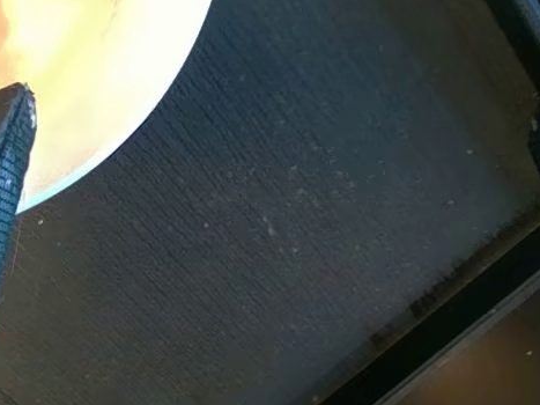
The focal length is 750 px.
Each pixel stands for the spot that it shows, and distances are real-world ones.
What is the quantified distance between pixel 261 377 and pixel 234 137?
72 mm

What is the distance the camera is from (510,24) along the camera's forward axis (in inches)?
7.26

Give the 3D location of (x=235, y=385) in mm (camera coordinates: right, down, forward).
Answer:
(-10, 51, 212)

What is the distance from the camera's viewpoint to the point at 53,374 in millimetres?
197

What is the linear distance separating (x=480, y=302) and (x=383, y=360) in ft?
0.104

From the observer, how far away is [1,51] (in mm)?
148

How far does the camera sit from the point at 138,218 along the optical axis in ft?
0.607

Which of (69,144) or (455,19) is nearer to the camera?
(69,144)

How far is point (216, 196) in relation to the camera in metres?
0.187

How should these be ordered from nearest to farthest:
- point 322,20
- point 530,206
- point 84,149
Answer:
point 84,149 → point 322,20 → point 530,206

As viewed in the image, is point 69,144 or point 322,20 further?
point 322,20

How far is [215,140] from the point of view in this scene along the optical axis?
180 millimetres

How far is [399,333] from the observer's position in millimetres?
218

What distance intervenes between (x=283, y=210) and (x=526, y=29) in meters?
0.074

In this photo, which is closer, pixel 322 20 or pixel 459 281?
pixel 322 20

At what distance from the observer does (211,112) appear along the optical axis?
0.177 m

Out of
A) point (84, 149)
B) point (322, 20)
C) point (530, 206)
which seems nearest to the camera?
point (84, 149)

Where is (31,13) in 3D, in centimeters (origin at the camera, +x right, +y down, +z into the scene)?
(-4.9, -3.9, 14.7)

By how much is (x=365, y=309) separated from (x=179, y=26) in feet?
0.370

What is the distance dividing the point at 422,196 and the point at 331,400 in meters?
0.065

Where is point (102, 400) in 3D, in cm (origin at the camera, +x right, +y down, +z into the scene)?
(-4.5, 5.3, 20.3)

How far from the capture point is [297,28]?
17.4 cm

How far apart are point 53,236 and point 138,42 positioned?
6.8cm
